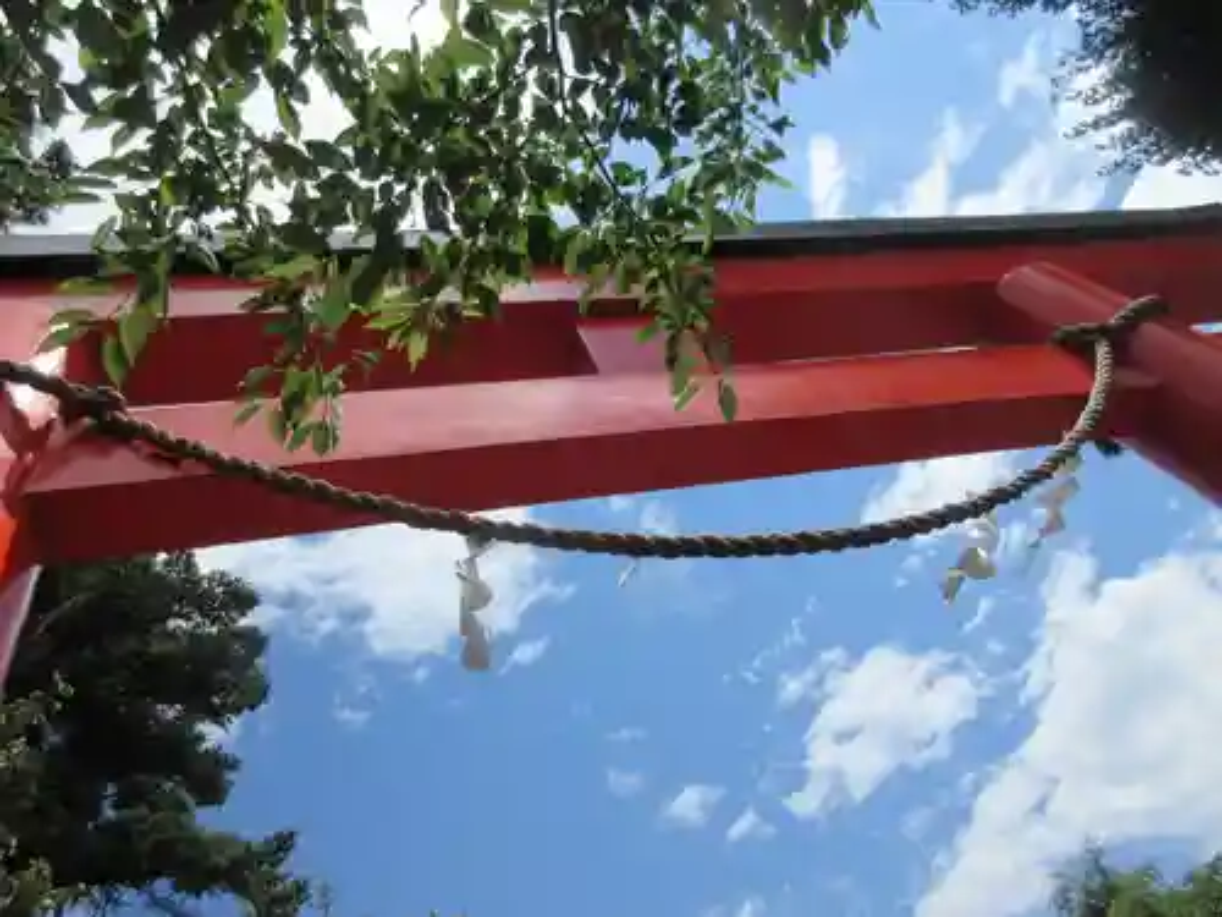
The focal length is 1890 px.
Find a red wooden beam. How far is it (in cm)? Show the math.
Pixel: (563, 443)
Edges: (35, 502), (1140, 385)
Size in the image = √((1140 - 35)² + (502 - 385)²) = 1111 px
Actual size ≈ 276.2 cm
Distance = focal length · actual size / size in the image = 1890 · 276.2 / 1111 = 469.9 cm
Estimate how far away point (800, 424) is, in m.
4.901
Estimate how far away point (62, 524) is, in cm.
414.0
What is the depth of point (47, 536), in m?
4.137
